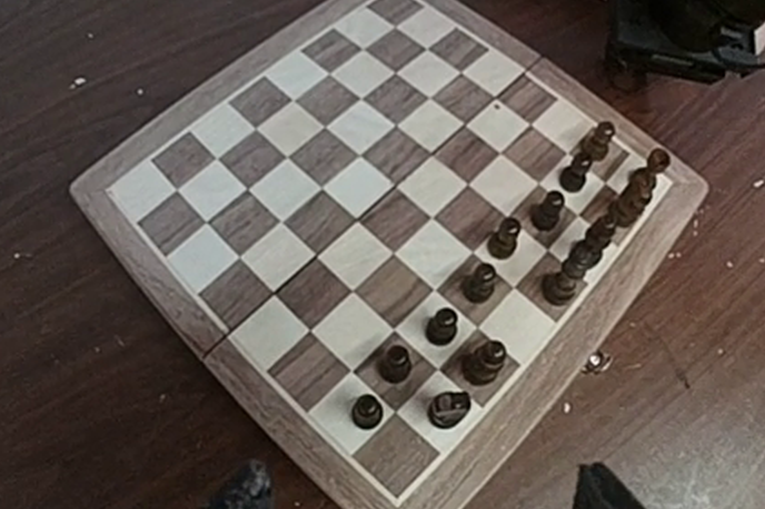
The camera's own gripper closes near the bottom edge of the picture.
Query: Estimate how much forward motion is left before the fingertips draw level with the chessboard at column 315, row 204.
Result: about 9.4in
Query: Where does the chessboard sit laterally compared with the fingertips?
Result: left 2.4in
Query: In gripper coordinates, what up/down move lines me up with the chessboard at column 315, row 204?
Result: down 2.6in
